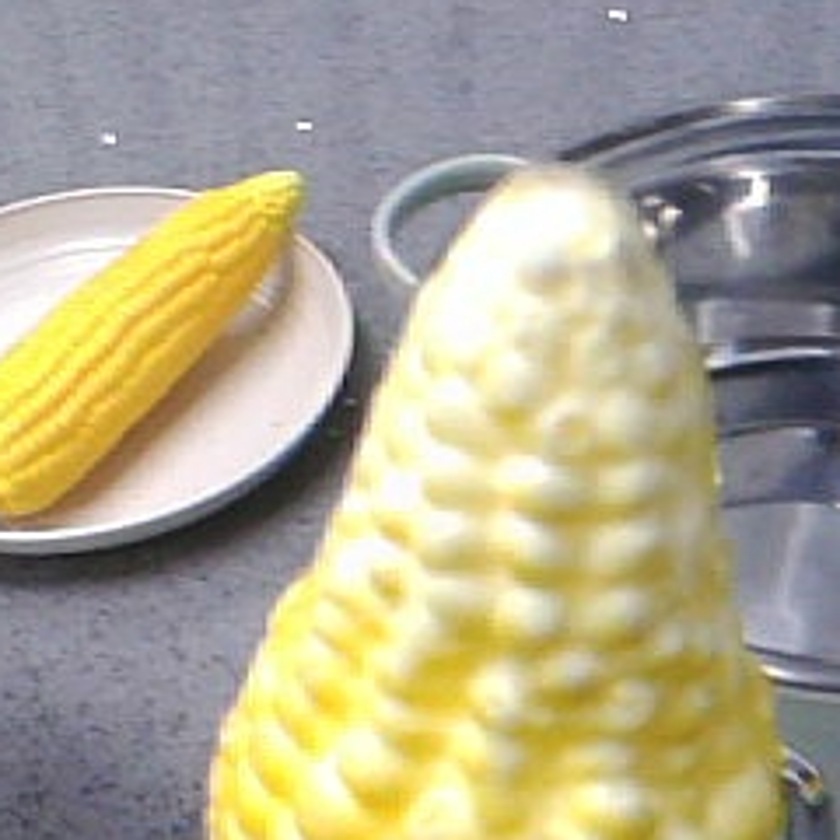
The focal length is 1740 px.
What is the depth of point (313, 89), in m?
0.805
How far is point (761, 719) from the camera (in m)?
0.105
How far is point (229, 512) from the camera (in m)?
0.608
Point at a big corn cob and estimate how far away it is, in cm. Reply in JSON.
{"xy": [47, 411], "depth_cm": 58.9}
